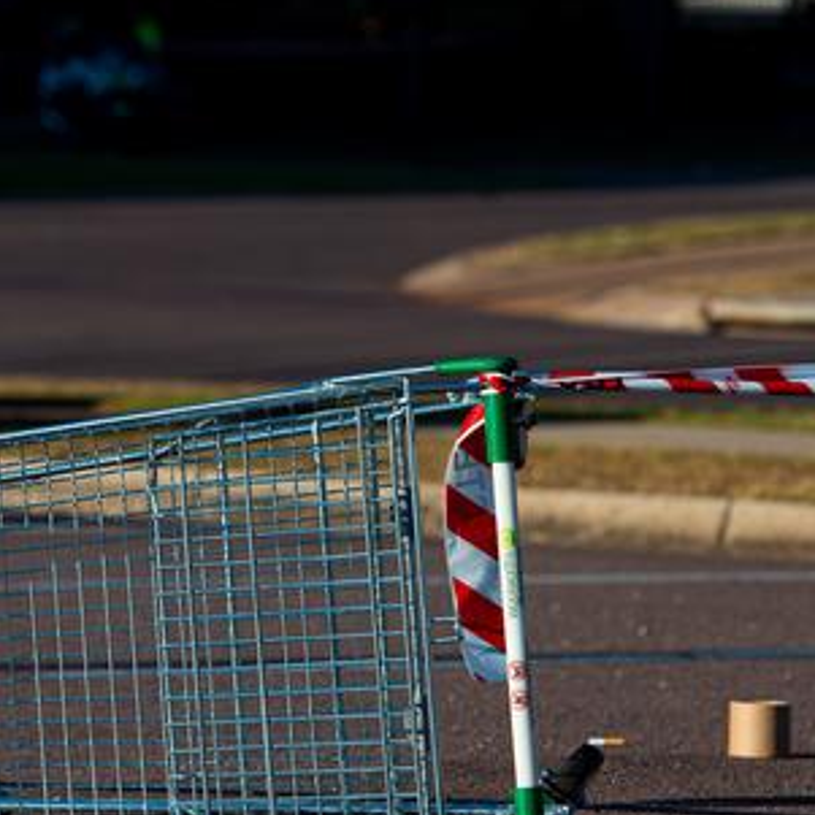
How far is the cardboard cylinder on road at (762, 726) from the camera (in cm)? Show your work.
Opposite edges: (725, 729), (790, 729)
Actual size ≈ 16.8 cm
Size in the image = 790 − 725 = 65 px
Focal length ≈ 5770 px
Depth = focal length × actual size / size in the image = 5770 × 16.8 / 65 = 1491.3 cm
